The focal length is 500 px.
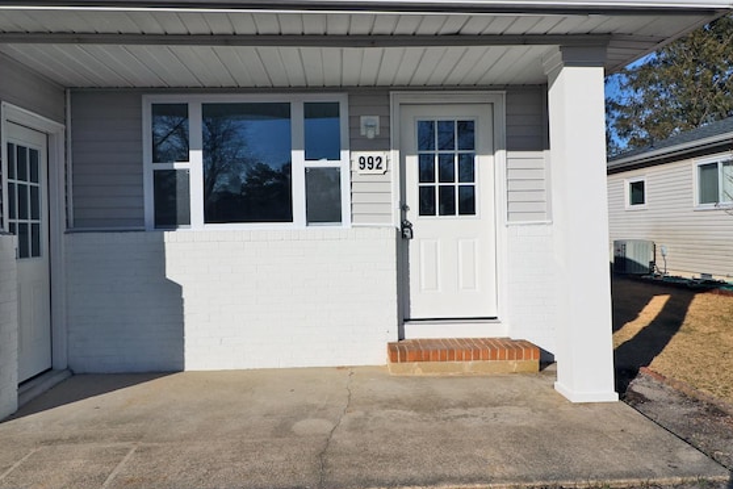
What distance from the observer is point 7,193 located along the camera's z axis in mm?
3876

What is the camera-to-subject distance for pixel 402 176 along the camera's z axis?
5.06m

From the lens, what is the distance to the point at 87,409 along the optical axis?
3818 millimetres

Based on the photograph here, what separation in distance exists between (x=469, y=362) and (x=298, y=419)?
1.75m

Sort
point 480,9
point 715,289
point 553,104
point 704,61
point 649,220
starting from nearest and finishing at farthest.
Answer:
point 480,9, point 553,104, point 715,289, point 649,220, point 704,61

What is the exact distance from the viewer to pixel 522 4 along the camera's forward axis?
3325 millimetres

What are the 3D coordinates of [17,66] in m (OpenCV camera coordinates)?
(-2.83, -1.45, 3.95)

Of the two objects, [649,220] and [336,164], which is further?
[649,220]

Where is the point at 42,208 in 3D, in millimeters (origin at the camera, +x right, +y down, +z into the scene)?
(-2990, -335, 4511)

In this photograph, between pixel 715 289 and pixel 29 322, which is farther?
pixel 715 289

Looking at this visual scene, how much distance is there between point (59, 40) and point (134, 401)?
2.81 meters

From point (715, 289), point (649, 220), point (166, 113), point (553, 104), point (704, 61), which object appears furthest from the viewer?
point (704, 61)

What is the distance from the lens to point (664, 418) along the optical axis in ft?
11.9

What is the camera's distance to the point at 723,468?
9.31 ft

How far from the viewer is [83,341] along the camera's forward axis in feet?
15.4

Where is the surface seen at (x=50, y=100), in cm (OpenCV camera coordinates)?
(-288, -131, 445)

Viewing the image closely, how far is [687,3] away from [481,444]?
3.24 m

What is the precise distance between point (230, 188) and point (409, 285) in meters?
2.04

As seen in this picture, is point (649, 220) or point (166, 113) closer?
point (166, 113)

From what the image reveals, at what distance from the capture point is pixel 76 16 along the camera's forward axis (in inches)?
128

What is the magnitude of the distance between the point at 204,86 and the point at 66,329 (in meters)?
2.67

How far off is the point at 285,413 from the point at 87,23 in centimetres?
310

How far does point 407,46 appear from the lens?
12.4 ft
